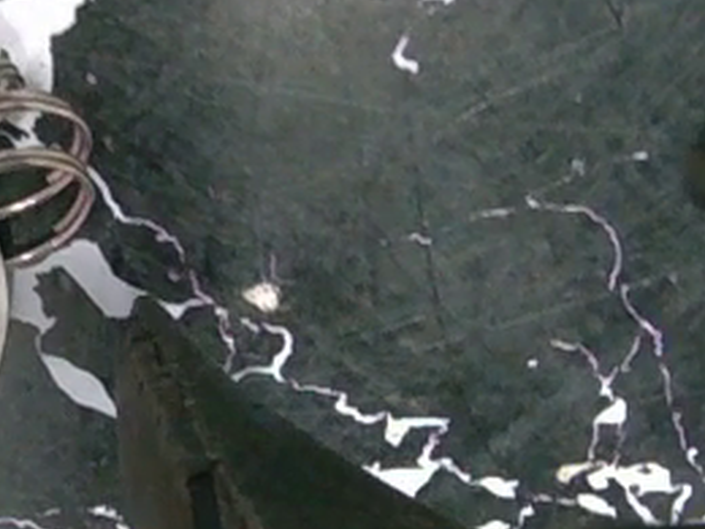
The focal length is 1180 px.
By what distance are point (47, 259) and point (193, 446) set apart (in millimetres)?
58

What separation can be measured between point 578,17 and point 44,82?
6.1 cm

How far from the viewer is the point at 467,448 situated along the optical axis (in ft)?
0.563

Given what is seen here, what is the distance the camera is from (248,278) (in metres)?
0.150

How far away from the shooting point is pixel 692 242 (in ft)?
0.526

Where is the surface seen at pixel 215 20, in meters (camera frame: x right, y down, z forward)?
(-0.015, -0.027, 0.131)

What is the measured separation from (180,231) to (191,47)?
2.4 centimetres

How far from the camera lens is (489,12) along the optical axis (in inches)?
5.43

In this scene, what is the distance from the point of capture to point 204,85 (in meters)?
0.135

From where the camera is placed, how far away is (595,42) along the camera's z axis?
143mm

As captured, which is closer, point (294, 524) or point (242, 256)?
point (294, 524)

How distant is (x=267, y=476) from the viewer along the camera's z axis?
88 millimetres

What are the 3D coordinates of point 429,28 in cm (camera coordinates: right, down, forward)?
(0.8, -2.7, 13.7)

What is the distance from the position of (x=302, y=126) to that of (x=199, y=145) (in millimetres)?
12

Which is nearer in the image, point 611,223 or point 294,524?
point 294,524

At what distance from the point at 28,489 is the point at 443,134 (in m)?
0.074

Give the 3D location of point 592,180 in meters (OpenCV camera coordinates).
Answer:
(0.027, -0.010, 0.153)

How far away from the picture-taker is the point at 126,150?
0.137m

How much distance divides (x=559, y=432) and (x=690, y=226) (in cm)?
3.3

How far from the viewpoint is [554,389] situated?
0.169m
